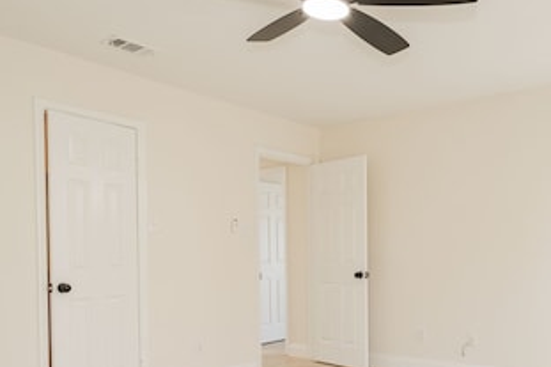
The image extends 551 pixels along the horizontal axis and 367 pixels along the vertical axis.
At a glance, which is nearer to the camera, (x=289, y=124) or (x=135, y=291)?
(x=135, y=291)

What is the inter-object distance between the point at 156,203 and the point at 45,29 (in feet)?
4.60

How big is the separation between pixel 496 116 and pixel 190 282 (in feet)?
10.1

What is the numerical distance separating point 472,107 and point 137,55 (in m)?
2.78

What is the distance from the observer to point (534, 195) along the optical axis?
157 inches

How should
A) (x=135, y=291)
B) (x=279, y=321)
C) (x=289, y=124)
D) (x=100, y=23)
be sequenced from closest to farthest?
(x=100, y=23) < (x=135, y=291) < (x=289, y=124) < (x=279, y=321)

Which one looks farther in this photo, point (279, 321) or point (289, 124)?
point (279, 321)

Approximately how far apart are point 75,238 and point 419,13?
2.80 m

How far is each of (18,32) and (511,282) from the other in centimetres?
400

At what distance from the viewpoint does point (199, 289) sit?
4.60m

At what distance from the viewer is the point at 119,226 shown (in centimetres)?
420

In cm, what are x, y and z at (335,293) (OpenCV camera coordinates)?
(64, 117, 524)

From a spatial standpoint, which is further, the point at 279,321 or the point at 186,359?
the point at 279,321

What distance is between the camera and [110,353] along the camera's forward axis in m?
4.01

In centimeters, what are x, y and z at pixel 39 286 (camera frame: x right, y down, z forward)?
(-155, 73, 376)

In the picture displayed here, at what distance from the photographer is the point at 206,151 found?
15.8 feet

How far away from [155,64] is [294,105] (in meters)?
1.34

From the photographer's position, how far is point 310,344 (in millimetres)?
5477

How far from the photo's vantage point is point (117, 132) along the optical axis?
4306 millimetres

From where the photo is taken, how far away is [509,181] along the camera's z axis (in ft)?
13.7

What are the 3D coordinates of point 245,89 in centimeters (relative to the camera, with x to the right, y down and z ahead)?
(-21, -77, 462)

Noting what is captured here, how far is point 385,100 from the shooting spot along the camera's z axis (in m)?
4.72

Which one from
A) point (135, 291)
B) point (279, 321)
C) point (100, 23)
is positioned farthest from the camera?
point (279, 321)
